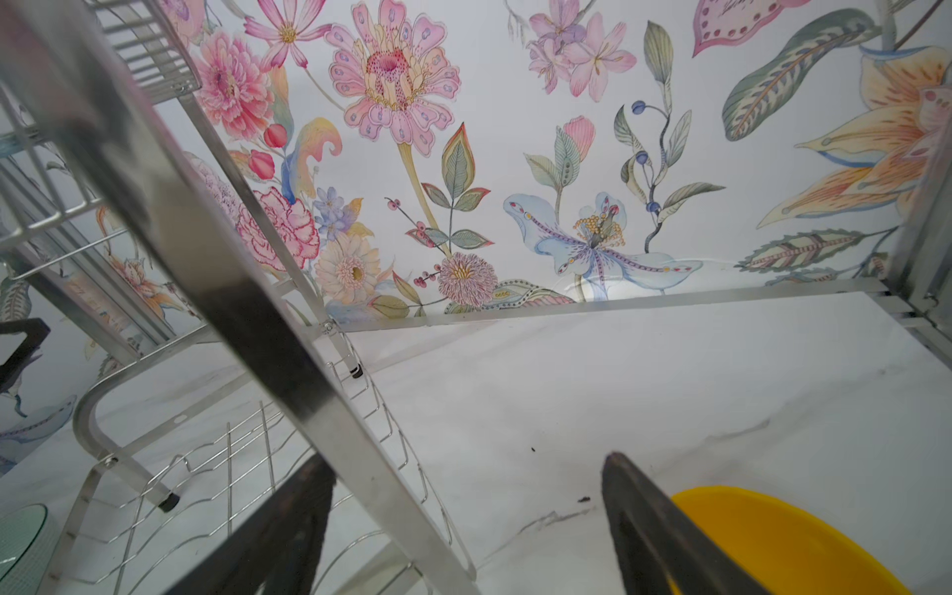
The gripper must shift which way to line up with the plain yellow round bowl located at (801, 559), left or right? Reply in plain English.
To bring the tool in line with the plain yellow round bowl located at (801, 559), nudge it right.

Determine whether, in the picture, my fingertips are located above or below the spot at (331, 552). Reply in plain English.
The fingertips appear above the spot at (331, 552) in the picture.

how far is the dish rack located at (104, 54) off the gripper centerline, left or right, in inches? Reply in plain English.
The off-center distance of the dish rack located at (104, 54) from the gripper centerline is 3.1 inches left.

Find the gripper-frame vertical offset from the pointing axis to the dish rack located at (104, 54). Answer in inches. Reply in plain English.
In the gripper's frame, the vertical correction needed to align with the dish rack located at (104, 54) is 3.8 inches up.

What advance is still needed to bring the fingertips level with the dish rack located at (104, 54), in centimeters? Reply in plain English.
The approach-axis offset between the TCP and the dish rack located at (104, 54) is 2.6 centimeters.

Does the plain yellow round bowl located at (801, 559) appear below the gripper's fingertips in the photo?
Yes.

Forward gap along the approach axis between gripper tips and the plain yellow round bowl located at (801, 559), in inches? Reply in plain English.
Ignoring sideways offset, the plain yellow round bowl located at (801, 559) is ahead of the fingertips along the gripper's pointing direction by 1.0 inches.

